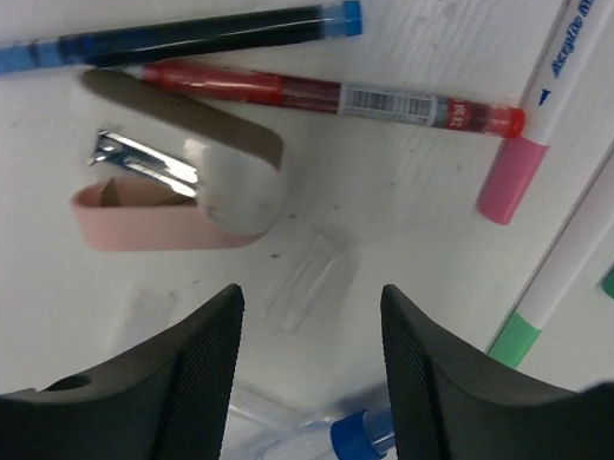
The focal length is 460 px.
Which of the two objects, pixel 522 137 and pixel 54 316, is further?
pixel 54 316

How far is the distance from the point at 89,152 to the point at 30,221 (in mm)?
37

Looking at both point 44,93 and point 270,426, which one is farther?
point 270,426

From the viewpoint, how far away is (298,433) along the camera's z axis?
21.1 cm

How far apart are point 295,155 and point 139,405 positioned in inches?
3.90

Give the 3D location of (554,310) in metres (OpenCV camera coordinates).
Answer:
(0.103, 0.034, 0.184)

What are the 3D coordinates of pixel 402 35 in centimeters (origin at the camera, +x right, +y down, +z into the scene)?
(2.8, -5.7, 13.4)

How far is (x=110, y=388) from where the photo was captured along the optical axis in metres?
0.070

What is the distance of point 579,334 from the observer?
191mm

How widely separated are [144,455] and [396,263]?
119 millimetres

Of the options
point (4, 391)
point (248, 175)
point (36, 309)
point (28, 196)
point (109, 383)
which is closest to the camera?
point (109, 383)

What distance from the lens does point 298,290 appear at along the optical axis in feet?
0.594

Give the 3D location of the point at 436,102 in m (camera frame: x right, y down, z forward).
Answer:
(0.040, -0.039, 0.139)

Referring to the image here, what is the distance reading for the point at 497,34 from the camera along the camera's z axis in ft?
0.437

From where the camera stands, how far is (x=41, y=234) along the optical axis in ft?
0.556

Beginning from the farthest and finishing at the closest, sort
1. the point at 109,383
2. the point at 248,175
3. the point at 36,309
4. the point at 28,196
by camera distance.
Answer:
the point at 36,309, the point at 28,196, the point at 248,175, the point at 109,383

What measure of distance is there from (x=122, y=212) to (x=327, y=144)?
2.63 inches

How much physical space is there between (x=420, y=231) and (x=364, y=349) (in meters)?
0.061

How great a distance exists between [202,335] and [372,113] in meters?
0.082

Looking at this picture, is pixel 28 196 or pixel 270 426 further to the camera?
pixel 270 426

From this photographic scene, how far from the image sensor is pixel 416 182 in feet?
0.517

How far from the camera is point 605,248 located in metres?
0.169

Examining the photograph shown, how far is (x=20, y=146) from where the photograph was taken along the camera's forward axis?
0.502 feet
